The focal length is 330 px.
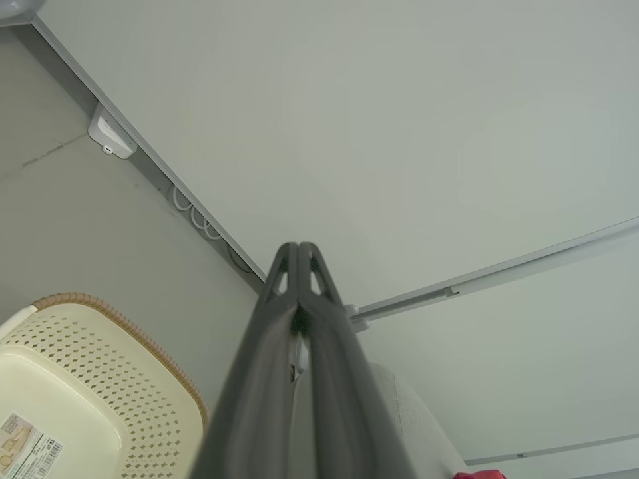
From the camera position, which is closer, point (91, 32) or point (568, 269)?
point (91, 32)

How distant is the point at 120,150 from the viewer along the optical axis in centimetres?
65.7

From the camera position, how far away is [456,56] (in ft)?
1.752

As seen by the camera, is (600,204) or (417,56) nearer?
(417,56)

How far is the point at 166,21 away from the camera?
512 mm

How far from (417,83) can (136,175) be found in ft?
1.983

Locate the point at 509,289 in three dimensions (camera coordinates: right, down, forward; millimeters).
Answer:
(494, 131, 861)

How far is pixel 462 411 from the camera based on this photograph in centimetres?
126.9

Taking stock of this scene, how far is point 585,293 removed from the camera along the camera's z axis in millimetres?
852

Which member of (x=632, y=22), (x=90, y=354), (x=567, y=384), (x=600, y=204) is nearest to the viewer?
(x=90, y=354)

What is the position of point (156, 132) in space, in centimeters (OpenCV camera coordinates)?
(-32.8, -21.7, 63.2)

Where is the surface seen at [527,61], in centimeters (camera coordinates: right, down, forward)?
(34.8, -29.8, 53.4)

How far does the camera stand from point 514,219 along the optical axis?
0.729 meters

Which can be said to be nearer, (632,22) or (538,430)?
(632,22)

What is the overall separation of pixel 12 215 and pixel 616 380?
1650mm

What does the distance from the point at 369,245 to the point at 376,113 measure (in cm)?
31.5

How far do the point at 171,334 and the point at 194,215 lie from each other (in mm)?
314

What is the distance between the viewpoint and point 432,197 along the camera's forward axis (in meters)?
0.702

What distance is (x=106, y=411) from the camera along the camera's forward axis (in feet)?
1.492

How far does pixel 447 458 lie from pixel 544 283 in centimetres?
48.8

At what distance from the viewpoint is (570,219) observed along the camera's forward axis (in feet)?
2.371

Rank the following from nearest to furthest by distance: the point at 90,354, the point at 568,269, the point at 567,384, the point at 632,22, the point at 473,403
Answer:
the point at 90,354
the point at 632,22
the point at 568,269
the point at 567,384
the point at 473,403

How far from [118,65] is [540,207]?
89.0 centimetres
